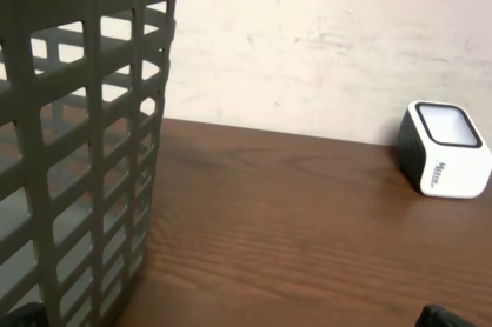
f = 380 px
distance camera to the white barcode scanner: 45.4 cm
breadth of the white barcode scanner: 11.8 cm
